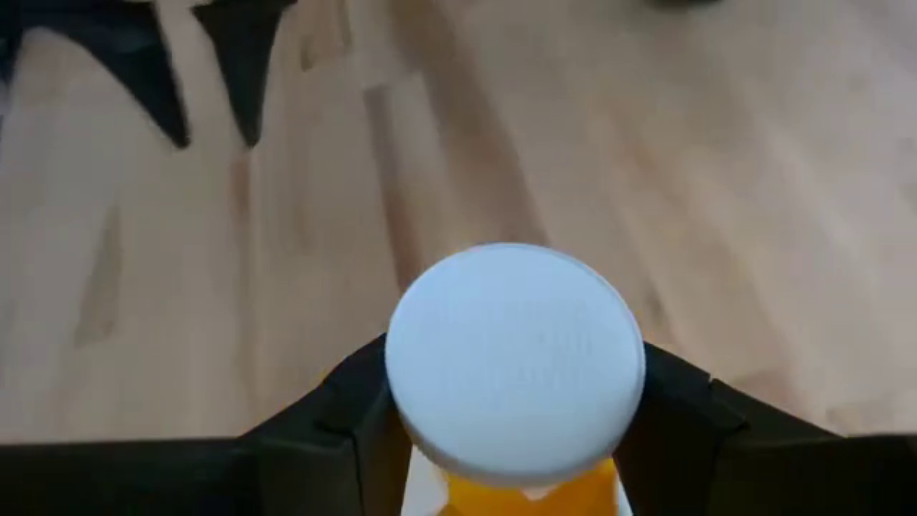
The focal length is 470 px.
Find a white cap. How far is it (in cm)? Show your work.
Pixel: (517, 367)
Opposite edges: (386, 364), (644, 364)
Size in the image = 644 − 386 = 258 px
True size ≈ 4.4 cm
Distance from the camera = focal length × true size / size in the image = 470 × 4.4 / 258 = 8.0 cm
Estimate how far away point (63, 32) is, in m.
0.200
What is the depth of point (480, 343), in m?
0.081
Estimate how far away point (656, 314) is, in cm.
23.3
